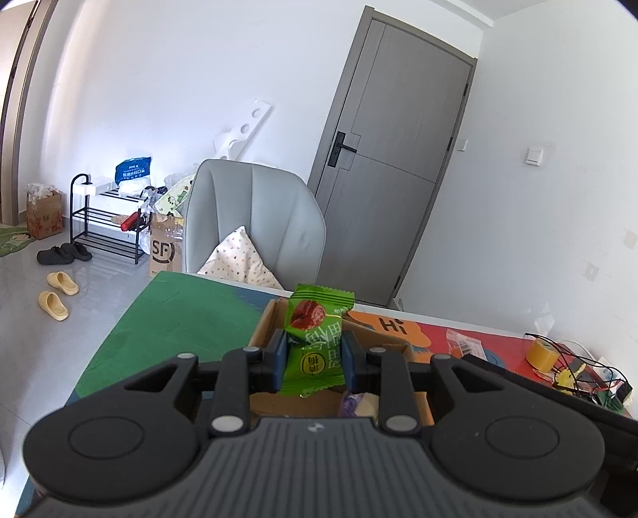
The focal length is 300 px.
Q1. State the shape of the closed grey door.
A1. A tall rectangle.

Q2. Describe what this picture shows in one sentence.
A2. A black gripper holds a green snack packet above a cardboard box on a colorful table, with a grey chair, a closed grey door and a shoe rack in the background.

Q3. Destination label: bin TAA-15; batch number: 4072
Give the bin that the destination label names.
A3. The destination bin is TAA-15.

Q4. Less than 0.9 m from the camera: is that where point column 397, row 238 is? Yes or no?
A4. No

